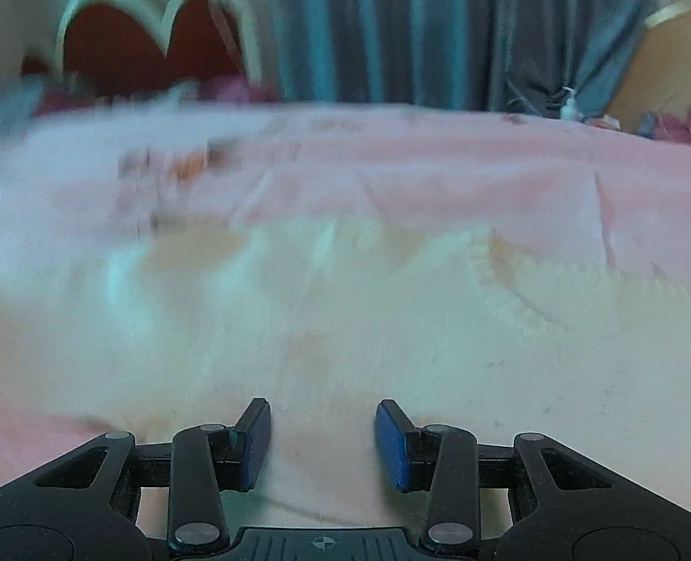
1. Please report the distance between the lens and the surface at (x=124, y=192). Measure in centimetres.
Depth: 30.3 cm.
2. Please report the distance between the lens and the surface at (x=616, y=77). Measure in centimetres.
Depth: 107.3 cm.
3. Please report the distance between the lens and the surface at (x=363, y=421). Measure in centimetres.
Depth: 15.1 cm.
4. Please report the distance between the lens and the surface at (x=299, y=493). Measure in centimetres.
Depth: 12.9 cm.
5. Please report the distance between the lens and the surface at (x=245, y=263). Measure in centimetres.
Depth: 22.8 cm.
